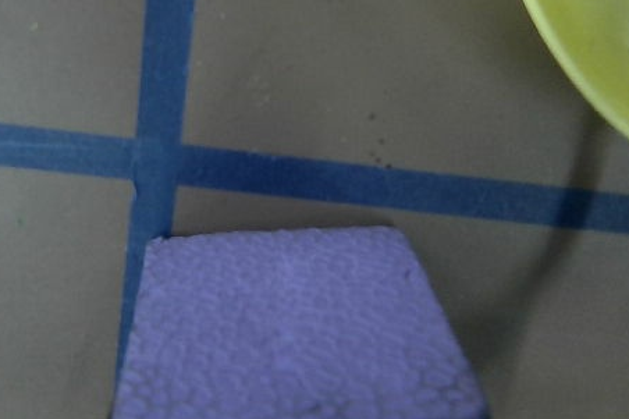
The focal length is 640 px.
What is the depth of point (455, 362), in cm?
11.8
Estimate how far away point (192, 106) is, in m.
0.146
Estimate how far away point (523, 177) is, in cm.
15.4
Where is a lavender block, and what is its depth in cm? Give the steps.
Position in the image: (297, 361)
Edge pixels: (125, 358), (464, 358)
Size in the image = 464 − 125 = 339 px
Physical size ≈ 6.2 cm
Depth = focal length × physical size / size in the image = 640 × 6.2 / 339 = 11.7 cm
